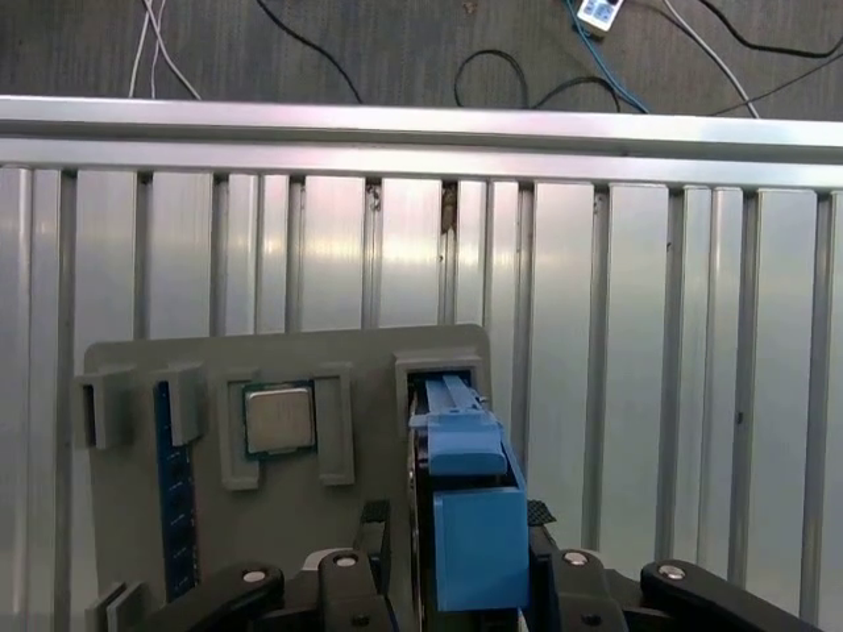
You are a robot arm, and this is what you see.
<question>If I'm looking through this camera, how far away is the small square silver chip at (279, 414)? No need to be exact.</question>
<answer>Approx. 10 in</answer>
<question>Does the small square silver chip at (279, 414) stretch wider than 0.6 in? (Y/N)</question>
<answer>Y</answer>
